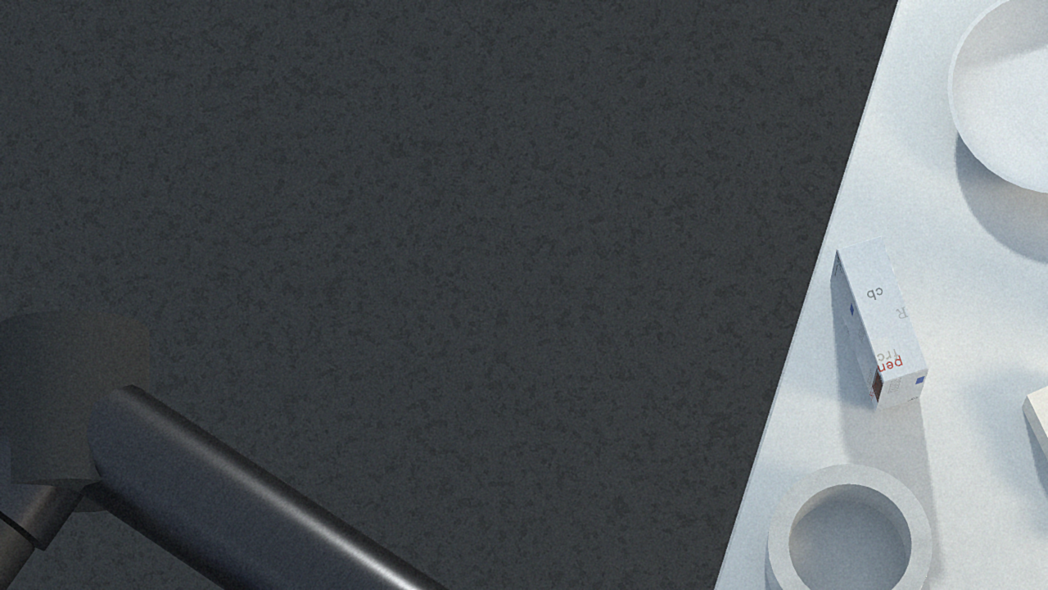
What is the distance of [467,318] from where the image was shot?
11.417 feet

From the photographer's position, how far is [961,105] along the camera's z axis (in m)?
2.507

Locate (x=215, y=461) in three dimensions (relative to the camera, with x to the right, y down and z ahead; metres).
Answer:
(-0.165, 0.089, 2.090)

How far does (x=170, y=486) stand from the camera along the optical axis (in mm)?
2085

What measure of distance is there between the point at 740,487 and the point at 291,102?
53.8 cm

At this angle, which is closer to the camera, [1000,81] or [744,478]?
[1000,81]

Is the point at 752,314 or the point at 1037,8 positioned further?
the point at 752,314

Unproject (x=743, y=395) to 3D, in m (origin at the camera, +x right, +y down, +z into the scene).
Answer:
(0.194, 0.089, 3.456)

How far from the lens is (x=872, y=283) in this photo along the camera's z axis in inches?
95.34

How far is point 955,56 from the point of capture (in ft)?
8.219

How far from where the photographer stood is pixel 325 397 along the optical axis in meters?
3.463

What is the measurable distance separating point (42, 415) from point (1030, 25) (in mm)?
762

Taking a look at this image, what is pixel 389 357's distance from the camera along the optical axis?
11.390 ft

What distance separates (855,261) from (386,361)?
3.605 ft

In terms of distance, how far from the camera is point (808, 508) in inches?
96.31

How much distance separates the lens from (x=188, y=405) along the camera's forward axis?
3464 mm

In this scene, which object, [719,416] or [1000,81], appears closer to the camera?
[1000,81]

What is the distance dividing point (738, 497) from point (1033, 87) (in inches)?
38.05

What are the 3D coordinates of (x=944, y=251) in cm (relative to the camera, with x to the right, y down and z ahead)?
(27.0, -2.8, 250.4)

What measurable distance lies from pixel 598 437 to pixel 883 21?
46.7 centimetres

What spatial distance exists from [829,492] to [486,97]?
1.165 metres
